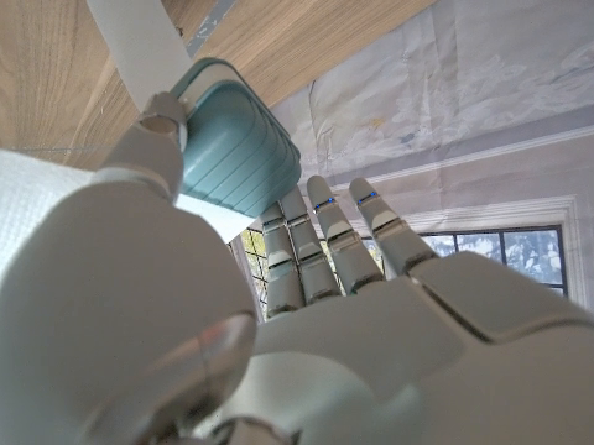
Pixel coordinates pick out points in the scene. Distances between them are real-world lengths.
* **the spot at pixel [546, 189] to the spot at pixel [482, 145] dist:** 0.086m
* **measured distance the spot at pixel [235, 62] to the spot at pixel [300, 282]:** 0.379m
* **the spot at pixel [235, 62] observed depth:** 0.407m
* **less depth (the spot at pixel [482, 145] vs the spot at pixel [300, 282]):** the spot at pixel [300, 282]
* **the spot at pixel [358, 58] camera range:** 0.480m
